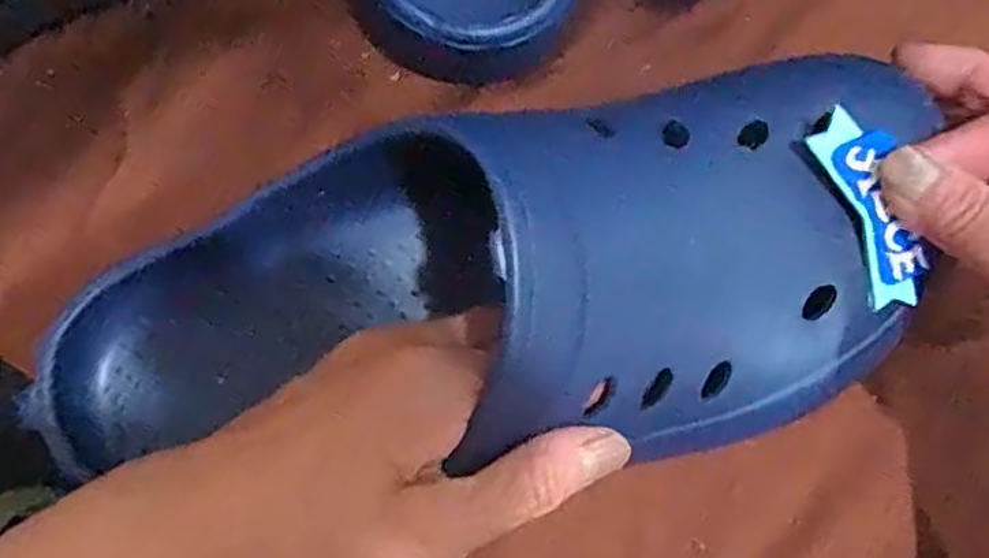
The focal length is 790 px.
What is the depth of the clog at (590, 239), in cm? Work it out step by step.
Edges: (28, 395), (926, 256)
Physical span: about 26.9 cm
Span in the image = sqrt((926 - 28)^2 + (395 - 256)^2) = 909 px
Depth = focal length * physical span / span in the image = 790 * 26.9 / 909 = 23.4 cm
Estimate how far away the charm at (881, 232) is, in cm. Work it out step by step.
Edges: (835, 105), (916, 303)
Physical span: about 6.5 cm
Span in the image = sqrt((916 - 835)^2 + (303 - 105)^2) = 214 px
Depth = focal length * physical span / span in the image = 790 * 6.5 / 214 = 24.0 cm
